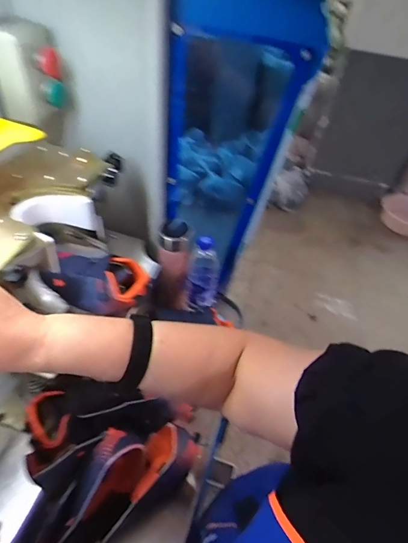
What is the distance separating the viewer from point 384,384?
26.5 centimetres

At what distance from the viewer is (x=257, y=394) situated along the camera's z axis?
13.60 inches

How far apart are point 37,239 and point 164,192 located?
0.926 feet

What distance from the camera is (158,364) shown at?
354 millimetres

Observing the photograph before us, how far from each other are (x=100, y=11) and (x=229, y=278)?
0.533 metres

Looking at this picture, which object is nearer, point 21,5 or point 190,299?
point 21,5

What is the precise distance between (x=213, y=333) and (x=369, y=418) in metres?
0.177

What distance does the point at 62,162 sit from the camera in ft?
1.827

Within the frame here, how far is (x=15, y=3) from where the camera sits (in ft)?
1.700

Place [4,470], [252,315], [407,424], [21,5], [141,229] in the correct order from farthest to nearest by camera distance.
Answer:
[252,315], [141,229], [21,5], [4,470], [407,424]

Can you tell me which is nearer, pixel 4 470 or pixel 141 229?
pixel 4 470

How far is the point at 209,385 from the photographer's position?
36.4 cm

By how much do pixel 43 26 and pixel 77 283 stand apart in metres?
0.385

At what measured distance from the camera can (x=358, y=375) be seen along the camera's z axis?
28.0 centimetres

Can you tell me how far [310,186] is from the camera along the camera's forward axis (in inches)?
108.56

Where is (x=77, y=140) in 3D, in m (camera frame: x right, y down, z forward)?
(-0.232, -0.241, 0.651)

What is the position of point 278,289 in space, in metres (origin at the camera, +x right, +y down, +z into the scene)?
(0.431, 0.102, 2.032)

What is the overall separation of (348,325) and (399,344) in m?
0.289

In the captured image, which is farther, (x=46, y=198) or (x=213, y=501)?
(x=213, y=501)

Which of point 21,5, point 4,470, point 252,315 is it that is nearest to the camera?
point 4,470

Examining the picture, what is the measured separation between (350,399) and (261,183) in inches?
17.22

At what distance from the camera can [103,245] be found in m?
0.663

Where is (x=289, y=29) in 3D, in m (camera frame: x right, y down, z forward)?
(0.123, -0.347, 0.506)
